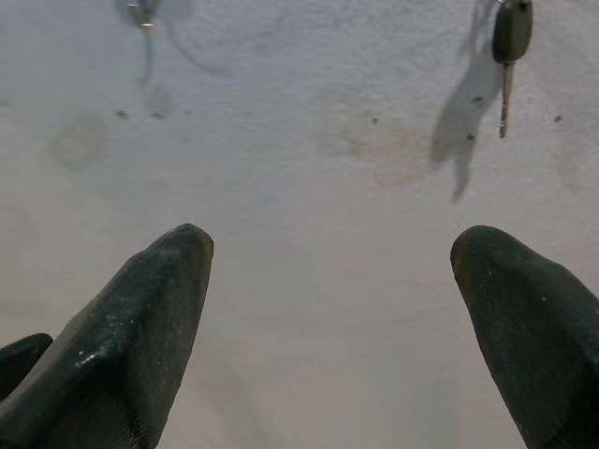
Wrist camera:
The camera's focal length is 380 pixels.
Of point (414,343) and point (92,66), the lower depth value goes to point (92,66).
Looking at point (281,167) and point (319,36), what sits nearer the lens is point (319,36).
The segment joining point (414,343) and point (167,397) has a length of thirty-six centimetres.
Measured from the camera, point (167,397) is seven centimetres away.
As the crow flies, point (319,36) to point (281,167) is ten centimetres.
Along the camera's viewing axis, point (146,96) is thirty centimetres out.
Measured point to point, point (146,96) and point (92,66) are five centimetres apart.
From the viewpoint of this photo, point (65,214) is thirty-nine centimetres away.
